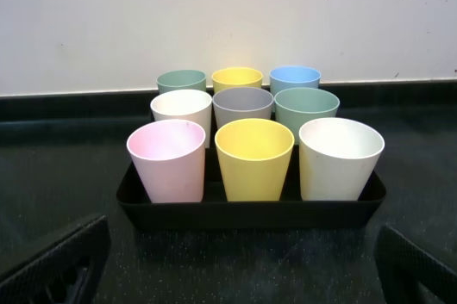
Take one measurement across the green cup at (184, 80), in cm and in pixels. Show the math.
Physical size ≈ 8.1 cm
Endpoints: (157, 82), (205, 79)
Size in pixels = √((205 − 157)² + (82 − 79)²) = 48 px
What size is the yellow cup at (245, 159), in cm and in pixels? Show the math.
Physical size ≈ 6.4 cm
Endpoints: (219, 160), (289, 159)
Size in pixels = √((289 − 219)² + (160 − 159)²) = 70 px
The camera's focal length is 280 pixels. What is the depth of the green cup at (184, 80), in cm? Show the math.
Depth = focal length × physical size / size in pixels = 280 × 8.1 / 48 = 47.2 cm
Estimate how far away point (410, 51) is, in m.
0.458
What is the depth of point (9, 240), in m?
0.287
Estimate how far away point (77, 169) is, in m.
0.389
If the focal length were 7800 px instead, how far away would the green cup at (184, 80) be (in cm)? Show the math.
Depth = focal length × physical size / size in pixels = 7800 × 8.1 / 48 = 1316.2 cm
